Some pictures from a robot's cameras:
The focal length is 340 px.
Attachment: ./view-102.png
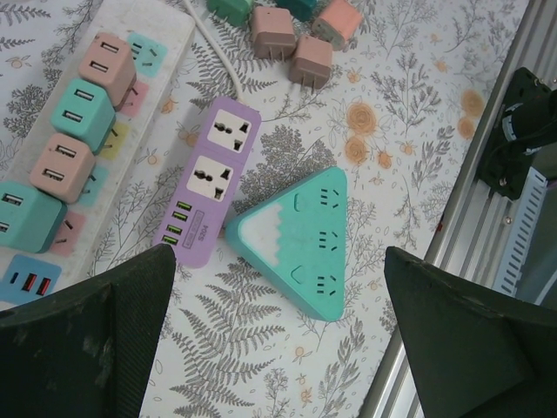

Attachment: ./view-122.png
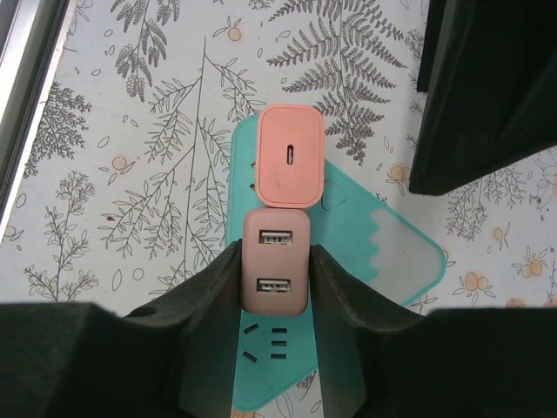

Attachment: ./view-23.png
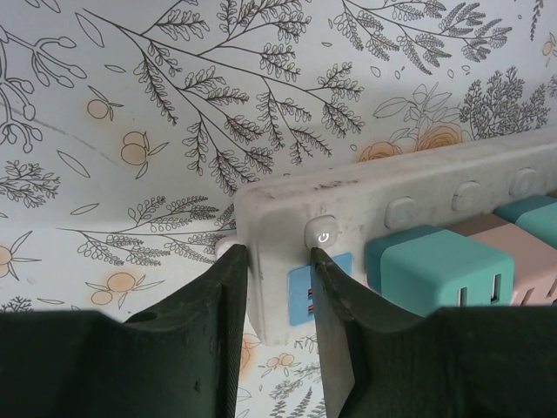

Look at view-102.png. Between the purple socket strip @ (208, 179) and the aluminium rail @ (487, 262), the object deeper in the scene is the aluminium rail.
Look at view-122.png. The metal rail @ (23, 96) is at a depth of 0.183 meters.
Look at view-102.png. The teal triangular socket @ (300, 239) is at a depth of 0.312 meters.
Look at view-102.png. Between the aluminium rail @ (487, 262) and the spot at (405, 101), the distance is 0.227 meters.
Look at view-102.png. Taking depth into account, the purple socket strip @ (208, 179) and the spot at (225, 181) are 0.015 meters apart.
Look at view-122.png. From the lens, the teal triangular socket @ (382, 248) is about 0.186 meters away.
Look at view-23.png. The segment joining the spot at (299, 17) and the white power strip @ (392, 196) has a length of 0.086 meters.
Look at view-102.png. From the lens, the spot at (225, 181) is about 0.308 meters away.
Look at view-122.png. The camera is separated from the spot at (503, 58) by 0.087 meters.
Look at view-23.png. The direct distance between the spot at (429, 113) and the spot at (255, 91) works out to 0.100 meters.
